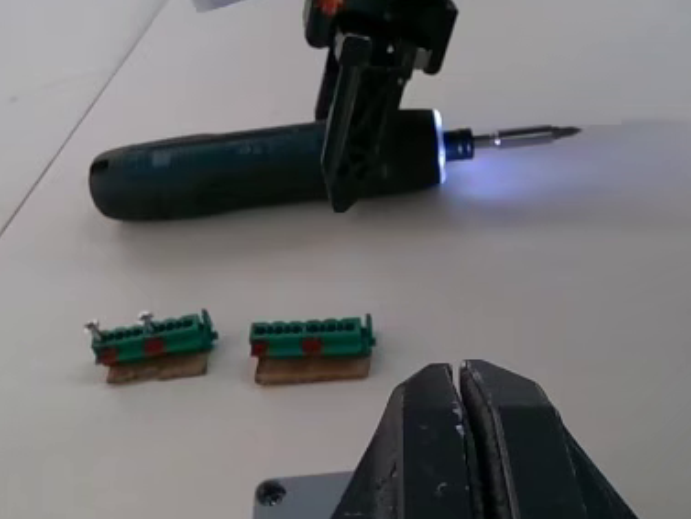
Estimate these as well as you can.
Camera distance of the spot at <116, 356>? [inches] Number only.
10.6
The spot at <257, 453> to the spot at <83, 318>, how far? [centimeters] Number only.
11.0
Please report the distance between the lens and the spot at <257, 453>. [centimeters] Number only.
23.8
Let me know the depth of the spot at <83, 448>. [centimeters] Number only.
25.1
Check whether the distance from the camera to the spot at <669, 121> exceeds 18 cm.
Yes.
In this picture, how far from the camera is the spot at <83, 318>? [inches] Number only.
11.9
